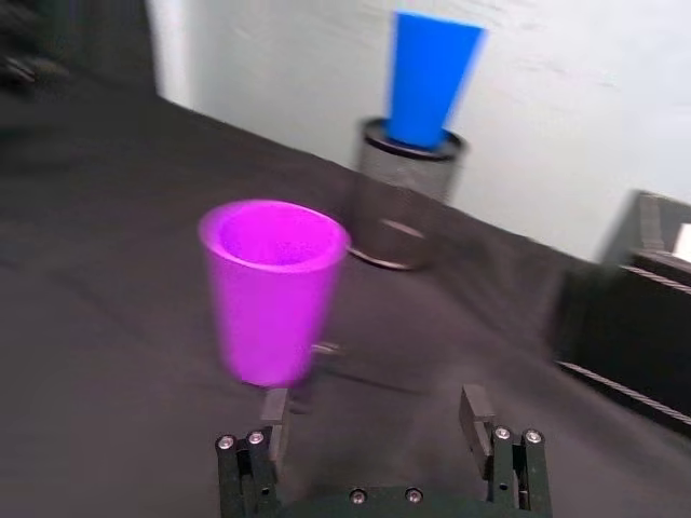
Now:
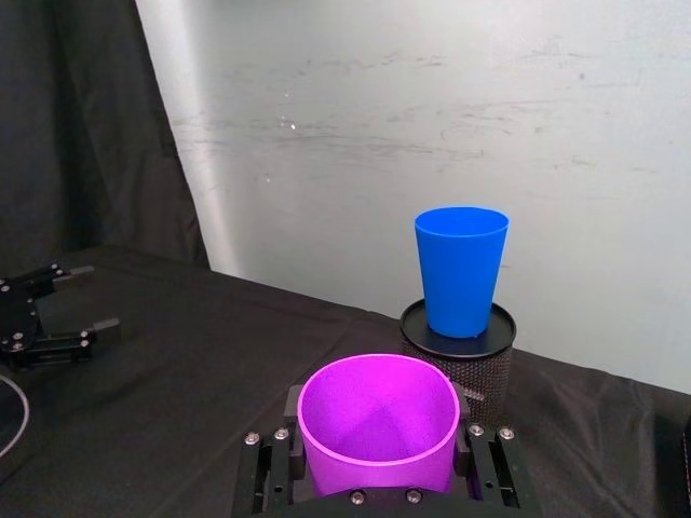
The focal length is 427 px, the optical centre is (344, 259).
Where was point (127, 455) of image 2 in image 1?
[59, 214]
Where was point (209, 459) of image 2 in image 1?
[146, 230]
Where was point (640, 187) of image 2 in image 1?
[603, 104]
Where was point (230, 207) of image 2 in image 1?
[196, 61]
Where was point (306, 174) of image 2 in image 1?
[284, 35]
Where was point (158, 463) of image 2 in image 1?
[91, 224]
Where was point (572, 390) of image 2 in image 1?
[499, 244]
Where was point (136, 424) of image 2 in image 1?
[71, 195]
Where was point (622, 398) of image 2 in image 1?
[539, 257]
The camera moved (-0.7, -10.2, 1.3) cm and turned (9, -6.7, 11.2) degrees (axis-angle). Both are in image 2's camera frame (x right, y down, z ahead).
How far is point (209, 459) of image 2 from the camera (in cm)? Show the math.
Same point in image 1: (146, 230)
Lens distortion: small
Corrected for the turn = (146, 230) rotated by (-9, 6.7, -11.2) degrees = (207, 330)
Disparity in y = 330 - 459 = -129 px
Pixels from centre = 330 - 259 = 71 px
Depth = (focal length · move down - pixels from centre · move ahead) / disparity = (427 · (-10.2) - 71 · 1.3) / (-129) = (-4355.4 - 92.3) / (-129) = -4447.7 / (-129) = 34.5 cm
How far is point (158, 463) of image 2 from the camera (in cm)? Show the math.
Same point in image 1: (91, 224)
Lens distortion: small
Corrected for the turn = (91, 224) rotated by (-9, 6.7, -11.2) degrees = (157, 334)
Disparity in y = 334 - 463 = -129 px
Pixels from centre = 334 - 259 = 75 px
Depth = (focal length · move down - pixels from centre · move ahead) / disparity = (427 · (-10.2) - 75 · 1.3) / (-129) = (-4355.4 - 97.5) / (-129) = -4452.9 / (-129) = 34.5 cm
